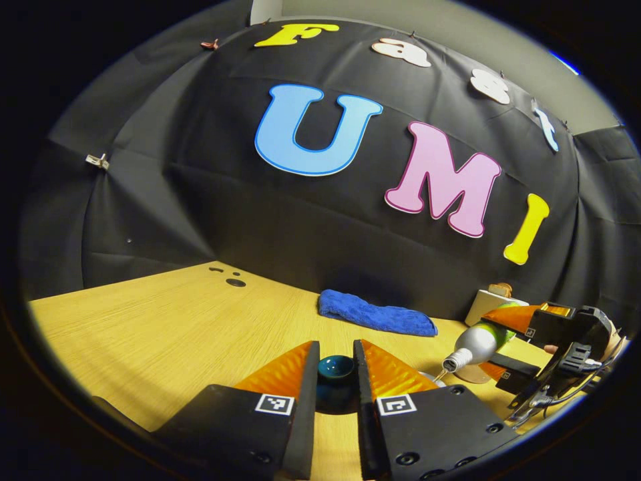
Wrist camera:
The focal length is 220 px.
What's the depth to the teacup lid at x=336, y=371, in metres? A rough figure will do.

0.10

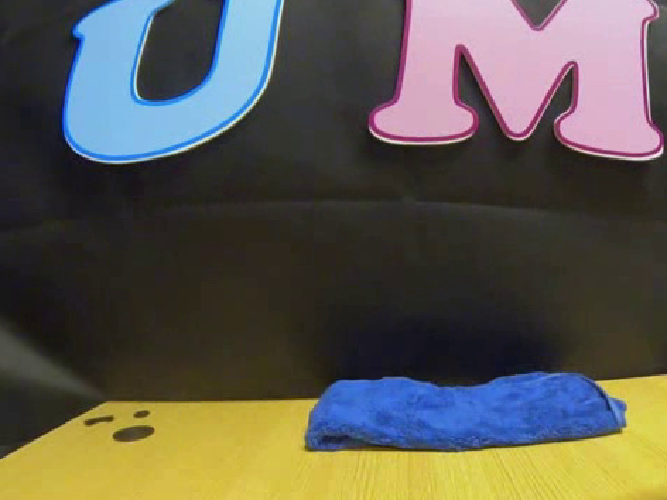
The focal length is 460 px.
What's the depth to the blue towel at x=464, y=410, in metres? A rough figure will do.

0.45

